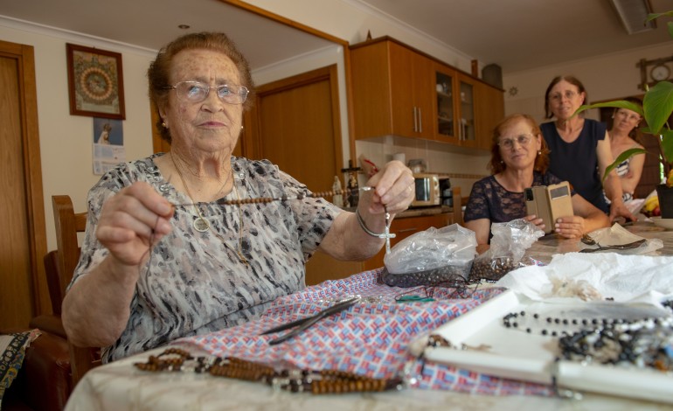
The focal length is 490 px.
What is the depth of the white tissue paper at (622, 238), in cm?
149.4
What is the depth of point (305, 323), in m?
0.688
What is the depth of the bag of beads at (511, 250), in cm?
122.9
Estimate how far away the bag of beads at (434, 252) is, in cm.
110.4
